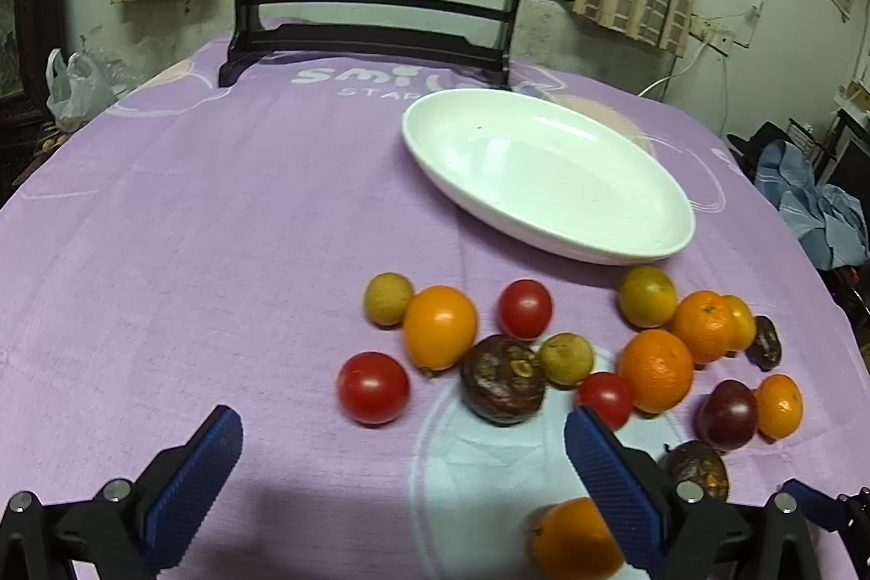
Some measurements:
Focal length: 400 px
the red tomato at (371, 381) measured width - 2.9 cm.
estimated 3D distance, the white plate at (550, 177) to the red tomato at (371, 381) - 25.1 cm.
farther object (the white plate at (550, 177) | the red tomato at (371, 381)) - The white plate.
